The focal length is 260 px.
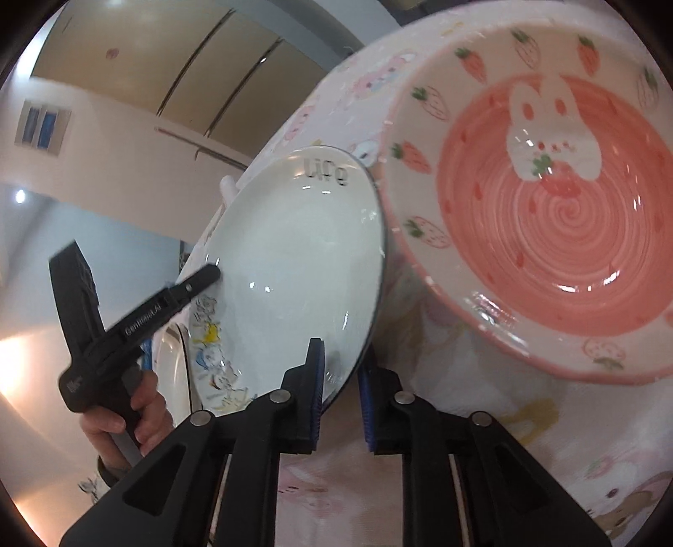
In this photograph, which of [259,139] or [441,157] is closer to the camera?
[441,157]

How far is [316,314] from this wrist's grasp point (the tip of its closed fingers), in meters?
0.030

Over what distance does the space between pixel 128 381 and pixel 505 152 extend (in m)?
0.269

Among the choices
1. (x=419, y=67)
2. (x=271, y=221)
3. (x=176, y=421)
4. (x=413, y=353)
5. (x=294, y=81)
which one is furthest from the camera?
(x=294, y=81)

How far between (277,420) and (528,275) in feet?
0.334

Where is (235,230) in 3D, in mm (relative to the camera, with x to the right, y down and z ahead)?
(-88, -44, 214)

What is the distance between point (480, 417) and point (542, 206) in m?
0.086

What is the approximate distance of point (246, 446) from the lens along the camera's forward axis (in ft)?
0.182

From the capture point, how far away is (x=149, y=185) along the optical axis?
4.075 feet

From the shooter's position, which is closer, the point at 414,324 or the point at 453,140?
the point at 453,140

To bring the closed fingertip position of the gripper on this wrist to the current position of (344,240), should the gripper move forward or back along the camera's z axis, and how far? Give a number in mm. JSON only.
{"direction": "forward", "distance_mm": 20}

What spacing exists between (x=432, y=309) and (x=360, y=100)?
0.190m

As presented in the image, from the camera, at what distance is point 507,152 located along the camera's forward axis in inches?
3.33

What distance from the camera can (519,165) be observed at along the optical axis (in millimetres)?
84

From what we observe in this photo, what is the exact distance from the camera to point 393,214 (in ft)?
0.212

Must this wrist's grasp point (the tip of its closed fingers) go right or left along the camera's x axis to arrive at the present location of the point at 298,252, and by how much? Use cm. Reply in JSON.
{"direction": "left", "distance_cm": 2.6}

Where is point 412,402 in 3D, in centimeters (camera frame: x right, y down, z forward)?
(2.5, 4.0, 7.5)

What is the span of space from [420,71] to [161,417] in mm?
269

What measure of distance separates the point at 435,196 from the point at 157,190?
1.773 m

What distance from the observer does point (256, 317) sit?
7.17 inches

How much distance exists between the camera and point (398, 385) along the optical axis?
0.087m

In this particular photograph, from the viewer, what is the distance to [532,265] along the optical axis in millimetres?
78

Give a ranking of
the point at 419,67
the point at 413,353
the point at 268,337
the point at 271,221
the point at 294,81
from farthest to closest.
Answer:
the point at 294,81
the point at 271,221
the point at 268,337
the point at 413,353
the point at 419,67

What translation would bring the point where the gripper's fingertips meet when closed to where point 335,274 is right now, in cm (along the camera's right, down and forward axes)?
(-0.1, -4.0, 2.1)

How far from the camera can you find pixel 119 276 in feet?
7.013

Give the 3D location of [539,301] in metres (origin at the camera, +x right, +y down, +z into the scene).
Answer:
(0.075, 0.008, 0.072)
